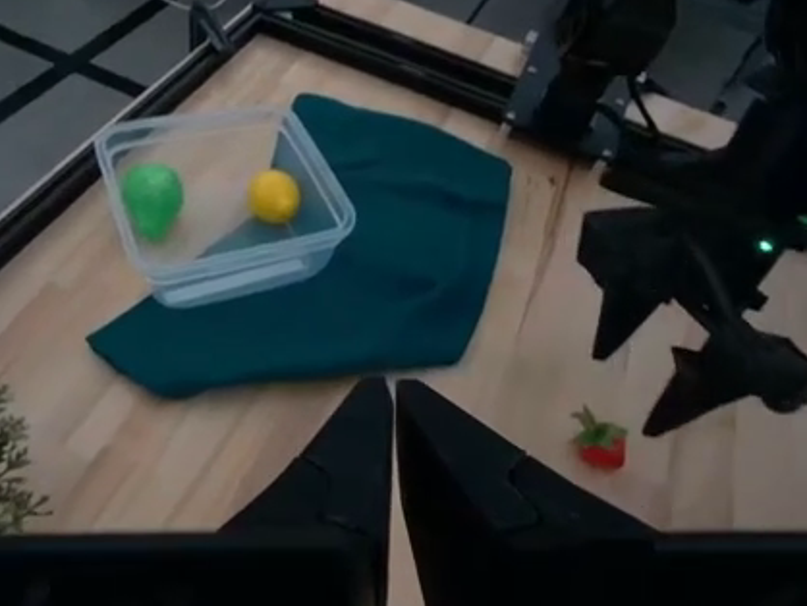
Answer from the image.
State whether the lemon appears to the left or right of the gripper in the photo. left
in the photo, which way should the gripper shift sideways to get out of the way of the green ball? right
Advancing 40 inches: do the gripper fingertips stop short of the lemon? no
